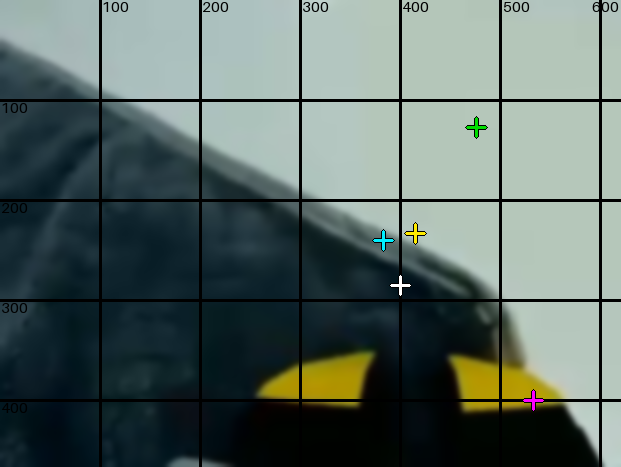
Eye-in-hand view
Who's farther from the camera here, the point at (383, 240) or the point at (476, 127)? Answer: The point at (476, 127) is the more distant one.
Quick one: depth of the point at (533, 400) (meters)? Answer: Roughly 0.084 metres from the viewpoint.
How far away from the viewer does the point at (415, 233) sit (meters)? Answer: Somewhere near 0.158 metres.
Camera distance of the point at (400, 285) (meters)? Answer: 0.132 metres.
